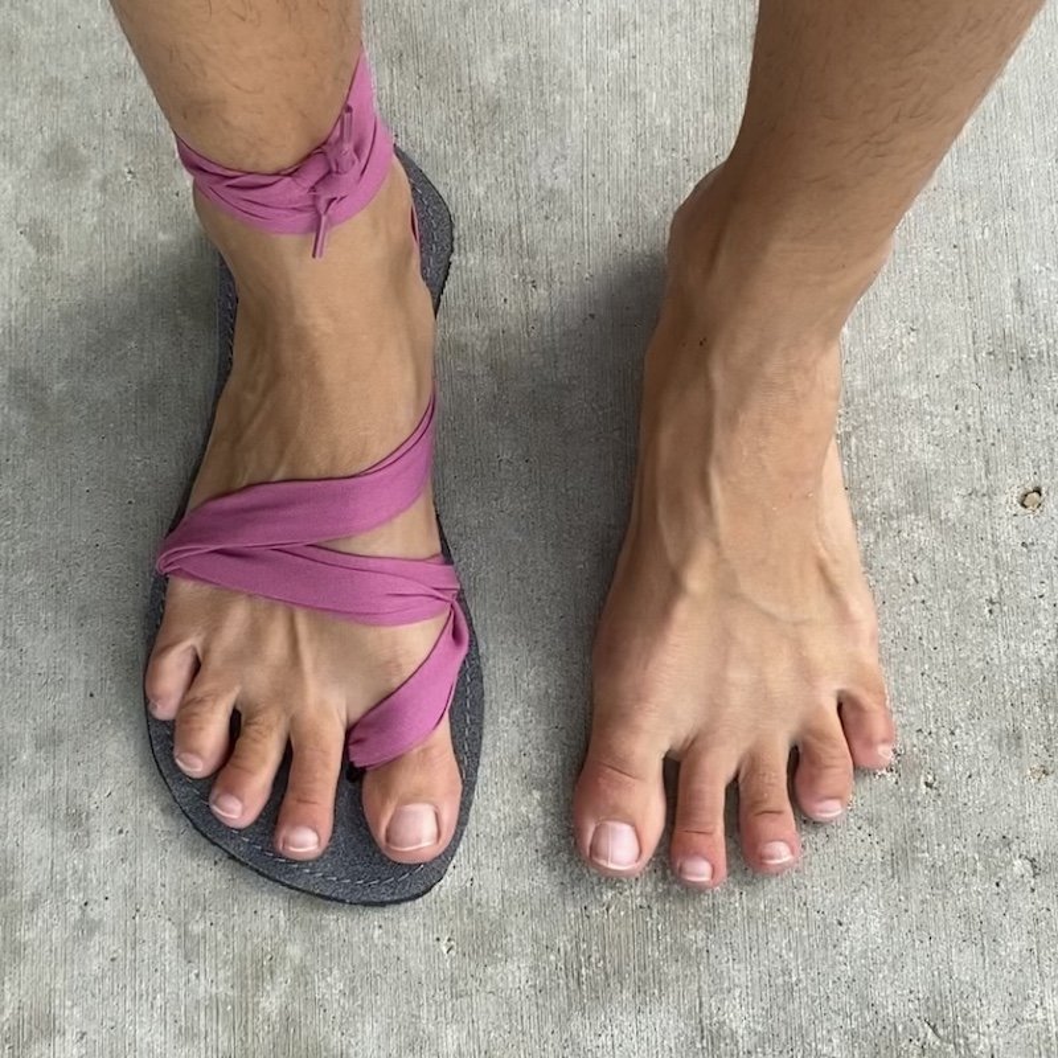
Query: How long is the pink fabric sandal in actual size? Round it.
Result: 27 centimetres
Query: check: width of the pink fabric sandal < 20 centimetres?
Result: yes
Query: Distance of the textured sandal footbed at pixel (x=353, y=837) relative to the pink fabric sandal at pixel (x=320, y=513)? Round it.
Result: 11 centimetres
Query: What's the textured sandal footbed's width? Round it.
Result: 11 centimetres
Query: Range to the textured sandal footbed? Round it.
Result: 58 centimetres
